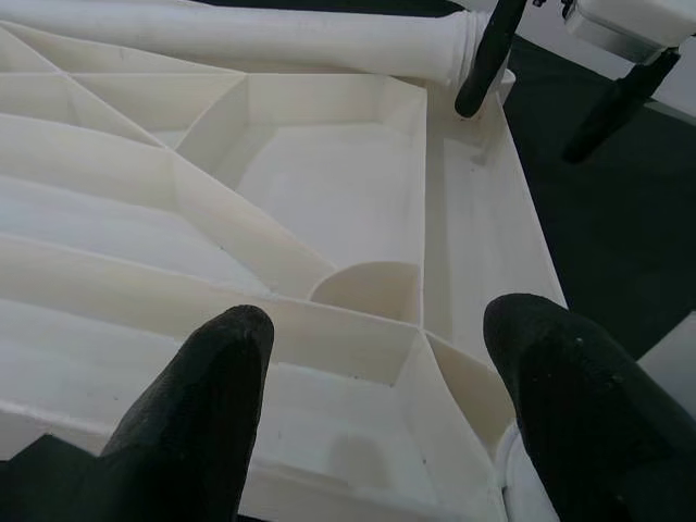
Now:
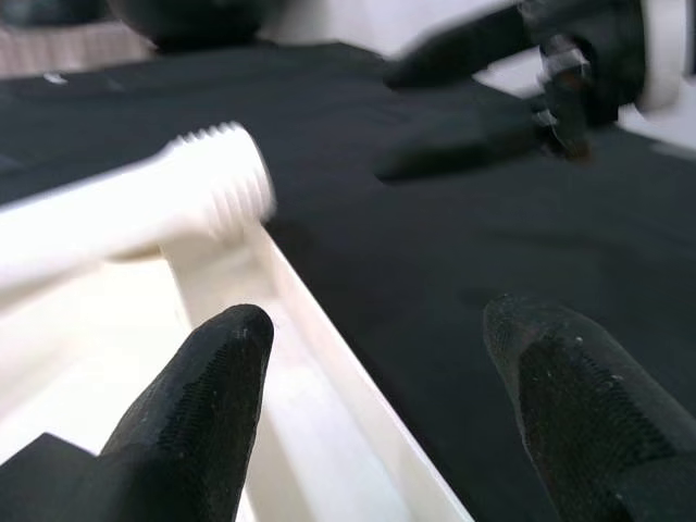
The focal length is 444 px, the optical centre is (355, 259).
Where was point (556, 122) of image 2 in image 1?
moved
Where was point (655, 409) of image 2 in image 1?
on the gripper
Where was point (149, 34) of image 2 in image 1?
out of view
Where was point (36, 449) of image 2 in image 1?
on the gripper
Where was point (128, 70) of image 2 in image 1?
out of view
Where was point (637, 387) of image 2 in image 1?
on the gripper
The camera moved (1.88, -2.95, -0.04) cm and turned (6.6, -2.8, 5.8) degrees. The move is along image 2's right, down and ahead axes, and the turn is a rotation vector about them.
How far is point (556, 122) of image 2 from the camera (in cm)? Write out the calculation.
In image 1: it moved, so can't triangulate
Estimated depth ≈ 19.0 cm
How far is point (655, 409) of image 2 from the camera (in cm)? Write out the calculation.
In image 1: it moves with the camera, so can't triangulate
Estimated depth ≈ 6.2 cm
